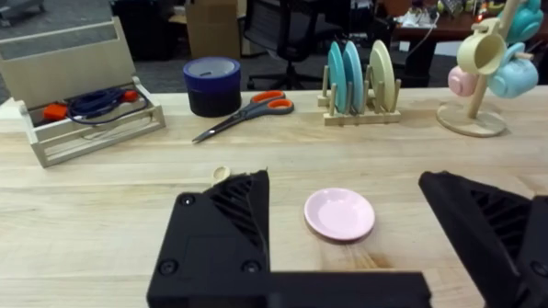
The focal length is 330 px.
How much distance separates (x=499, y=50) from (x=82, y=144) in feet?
2.012

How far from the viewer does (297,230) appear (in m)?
0.379

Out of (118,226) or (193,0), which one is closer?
(118,226)

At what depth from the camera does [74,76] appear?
1.759 feet

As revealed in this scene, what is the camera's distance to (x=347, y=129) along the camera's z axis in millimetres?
548

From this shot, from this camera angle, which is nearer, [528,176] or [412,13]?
[528,176]

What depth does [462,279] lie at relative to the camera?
1.076ft

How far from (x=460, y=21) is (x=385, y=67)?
114.6 cm

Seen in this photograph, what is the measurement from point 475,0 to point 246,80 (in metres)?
1.648

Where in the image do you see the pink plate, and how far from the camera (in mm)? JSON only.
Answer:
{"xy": [339, 213], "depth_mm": 391}

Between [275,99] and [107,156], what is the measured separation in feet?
0.967

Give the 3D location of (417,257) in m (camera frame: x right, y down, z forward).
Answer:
(0.149, 0.108, 0.349)

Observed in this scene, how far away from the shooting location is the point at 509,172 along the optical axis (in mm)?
457

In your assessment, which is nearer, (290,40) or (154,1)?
(290,40)

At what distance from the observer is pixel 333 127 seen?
554 millimetres

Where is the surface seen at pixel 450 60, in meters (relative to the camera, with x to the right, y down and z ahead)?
(1.593, -0.849, 3.053)

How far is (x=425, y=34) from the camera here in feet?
4.350

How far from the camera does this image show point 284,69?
9.425ft
